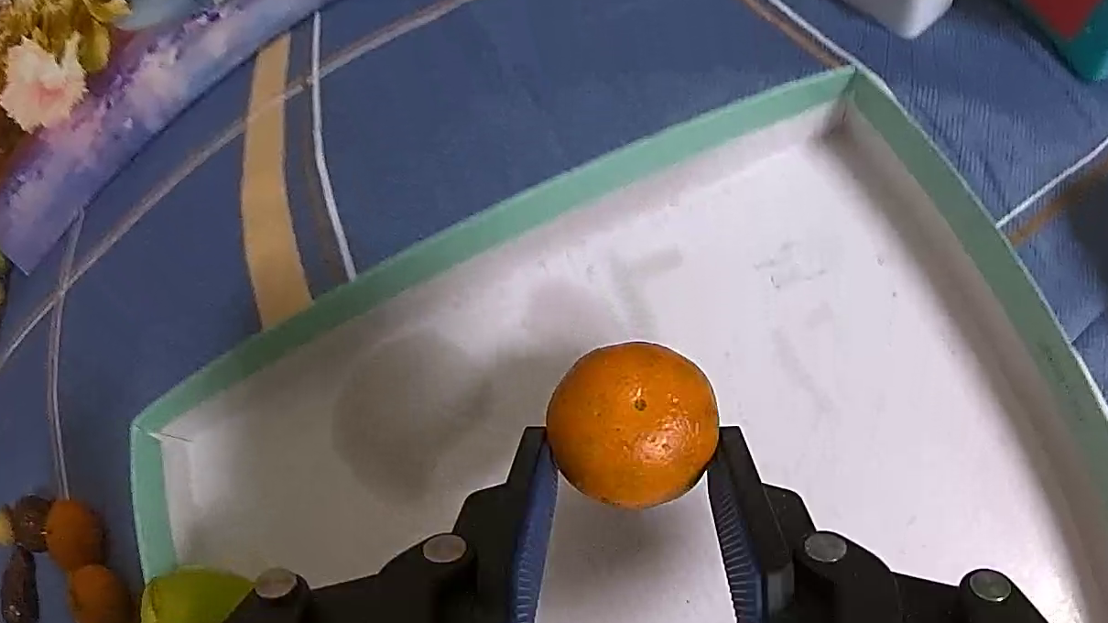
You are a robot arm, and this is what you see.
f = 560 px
The orange at pixel (x=631, y=415) has a depth from the camera of 10 centimetres.
The tray at pixel (x=794, y=237) is at a depth of 17 centimetres.
Side to side, the width of the orange at pixel (x=631, y=415) is about 3 centimetres.
The straight-line distance between the orange at pixel (x=631, y=415) and the tray at pixel (x=794, y=237) is 9 centimetres.
